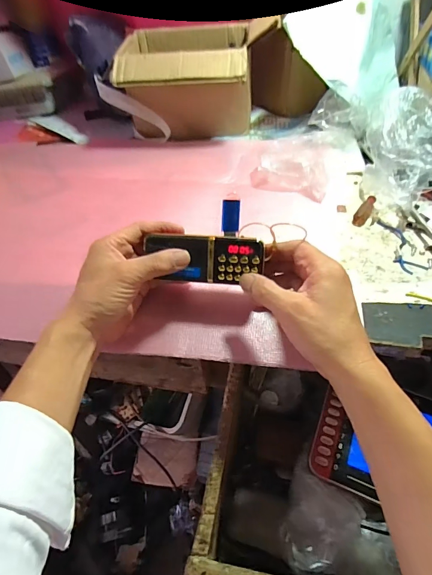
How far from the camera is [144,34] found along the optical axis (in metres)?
0.644

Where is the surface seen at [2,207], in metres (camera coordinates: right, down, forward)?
(-0.325, -0.122, 0.549)

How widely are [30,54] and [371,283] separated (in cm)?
85.1

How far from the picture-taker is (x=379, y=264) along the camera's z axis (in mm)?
415

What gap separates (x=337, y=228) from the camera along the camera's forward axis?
45.9cm

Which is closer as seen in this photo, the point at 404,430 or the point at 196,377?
the point at 404,430

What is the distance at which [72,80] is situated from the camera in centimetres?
83.1

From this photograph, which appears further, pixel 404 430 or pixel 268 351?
pixel 268 351

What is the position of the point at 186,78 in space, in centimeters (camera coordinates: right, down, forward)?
(-4.4, -31.6, 54.4)

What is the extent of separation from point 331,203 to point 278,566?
0.424 m

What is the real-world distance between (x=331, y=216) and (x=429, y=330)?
190 mm

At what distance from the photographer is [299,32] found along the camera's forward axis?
541 millimetres

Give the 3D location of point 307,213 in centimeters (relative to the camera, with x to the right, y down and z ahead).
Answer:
(12.2, -9.8, 48.0)

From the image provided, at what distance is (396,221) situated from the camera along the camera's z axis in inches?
18.38

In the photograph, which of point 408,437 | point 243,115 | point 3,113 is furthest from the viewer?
point 3,113

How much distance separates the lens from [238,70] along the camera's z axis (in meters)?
0.537

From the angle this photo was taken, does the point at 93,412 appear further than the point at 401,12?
Yes

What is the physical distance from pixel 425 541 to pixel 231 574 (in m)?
0.161

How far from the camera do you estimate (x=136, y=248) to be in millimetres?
380

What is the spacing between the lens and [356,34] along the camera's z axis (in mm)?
563

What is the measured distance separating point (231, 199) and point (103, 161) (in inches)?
14.72

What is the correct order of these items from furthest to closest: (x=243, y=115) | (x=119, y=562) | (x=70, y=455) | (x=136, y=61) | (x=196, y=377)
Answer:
1. (x=119, y=562)
2. (x=243, y=115)
3. (x=136, y=61)
4. (x=196, y=377)
5. (x=70, y=455)

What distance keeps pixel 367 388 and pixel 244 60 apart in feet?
1.663
